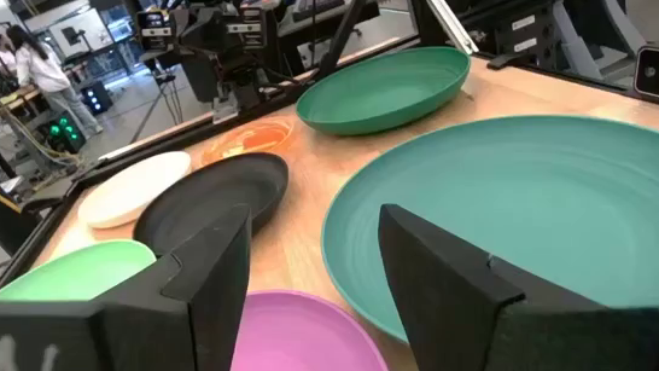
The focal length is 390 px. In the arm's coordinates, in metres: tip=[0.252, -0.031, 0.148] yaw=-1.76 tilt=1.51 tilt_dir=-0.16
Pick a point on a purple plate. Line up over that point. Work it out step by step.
Purple plate: pixel (301, 336)
Going straight down, the gripper lands: below the picture
Error right in the picture ≈ -0.056 m
Error up in the picture ≈ 0.102 m
Picture right, in the arm's axes = (cos(yaw), sin(yaw)) = (cos(-1.76), sin(-1.76)) = (-0.188, -0.982)
Picture up, in the arm's axes = (-sin(yaw), cos(yaw)) = (0.982, -0.188)
Move = error right × picture right + error up × picture up = -0.056 × (-0.188, -0.982) + 0.102 × (0.982, -0.188) = (0.111, 0.036) m
Goal = tip + move = (0.252, -0.031) + (0.111, 0.036) = (0.363, 0.005) m
Distance to move = √(0.111² + 0.036²) = 0.117 m
Lined up before moving (within 0.02 m)? 0.117 ≥ 0.02, so no
